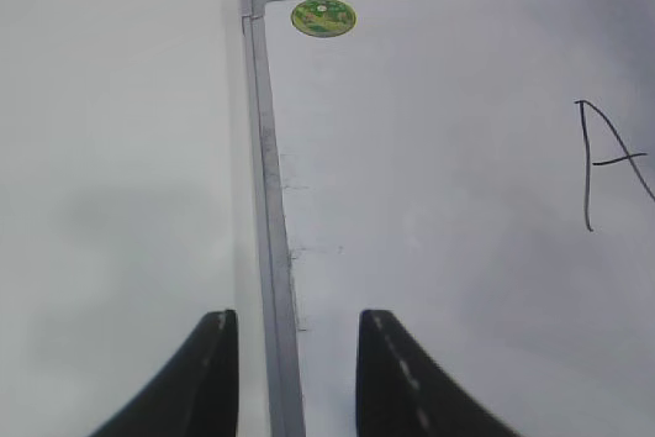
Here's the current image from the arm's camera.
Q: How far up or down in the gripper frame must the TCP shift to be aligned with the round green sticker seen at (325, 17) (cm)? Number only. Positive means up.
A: 3
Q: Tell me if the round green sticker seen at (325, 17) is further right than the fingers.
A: Yes
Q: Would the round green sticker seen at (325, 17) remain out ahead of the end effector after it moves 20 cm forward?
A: Yes
